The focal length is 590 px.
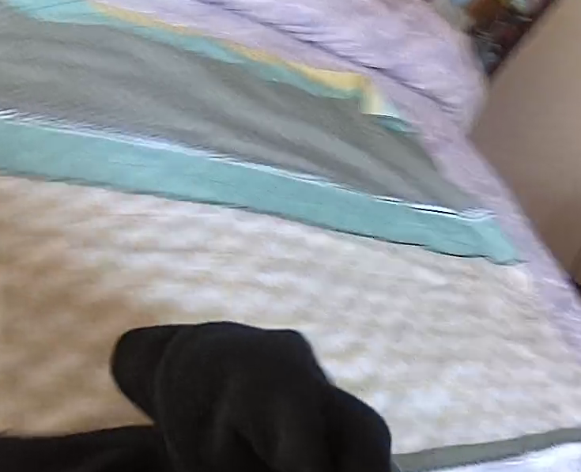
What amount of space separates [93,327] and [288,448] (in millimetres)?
268

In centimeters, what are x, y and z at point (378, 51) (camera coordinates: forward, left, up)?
(115.7, -16.9, 37.9)

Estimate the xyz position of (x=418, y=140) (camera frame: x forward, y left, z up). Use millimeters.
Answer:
(950, -206, 160)

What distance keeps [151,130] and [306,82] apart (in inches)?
14.78

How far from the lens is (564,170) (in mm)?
1883

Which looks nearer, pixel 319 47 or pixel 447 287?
pixel 447 287

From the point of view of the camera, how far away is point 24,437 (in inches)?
10.05

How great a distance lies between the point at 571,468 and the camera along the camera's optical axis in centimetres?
51.0

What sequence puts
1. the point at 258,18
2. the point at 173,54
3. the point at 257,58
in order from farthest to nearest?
the point at 258,18, the point at 257,58, the point at 173,54

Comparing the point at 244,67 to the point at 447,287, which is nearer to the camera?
the point at 447,287

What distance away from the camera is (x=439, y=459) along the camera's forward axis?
1.433ft

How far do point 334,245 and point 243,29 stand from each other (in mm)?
549

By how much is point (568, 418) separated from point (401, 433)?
0.869 ft

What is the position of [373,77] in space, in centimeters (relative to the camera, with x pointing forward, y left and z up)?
(115.0, -15.9, 32.0)

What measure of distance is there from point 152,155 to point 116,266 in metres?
0.165

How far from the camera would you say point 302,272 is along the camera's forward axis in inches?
21.30

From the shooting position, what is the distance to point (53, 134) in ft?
1.658

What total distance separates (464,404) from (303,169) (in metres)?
0.328

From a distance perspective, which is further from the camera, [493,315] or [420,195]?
[420,195]

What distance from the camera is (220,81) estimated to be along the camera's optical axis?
2.421 feet

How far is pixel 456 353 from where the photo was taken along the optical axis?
0.569m

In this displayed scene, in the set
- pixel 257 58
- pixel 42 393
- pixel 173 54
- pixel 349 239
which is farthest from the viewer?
pixel 257 58

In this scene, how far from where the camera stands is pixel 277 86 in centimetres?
82.7
